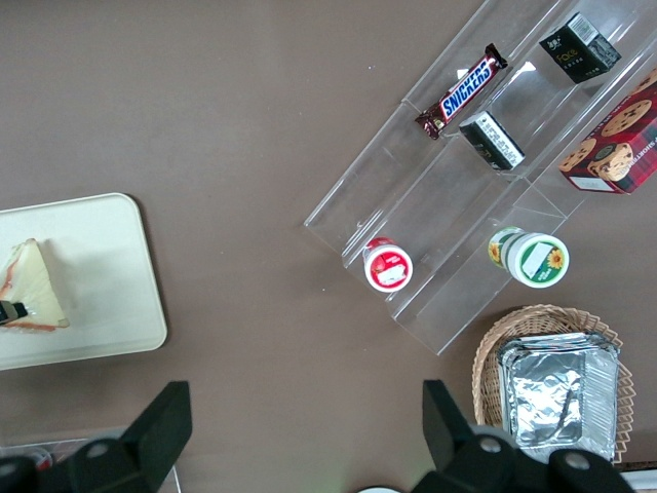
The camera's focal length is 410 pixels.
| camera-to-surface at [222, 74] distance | 579 mm. |
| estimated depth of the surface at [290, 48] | 571 mm. |
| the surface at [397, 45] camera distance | 568 mm. |
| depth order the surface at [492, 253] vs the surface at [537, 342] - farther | The surface at [537, 342]. |
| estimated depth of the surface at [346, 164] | 602 mm. |
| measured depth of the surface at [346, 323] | 644 mm. |
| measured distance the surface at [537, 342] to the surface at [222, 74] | 593 mm. |
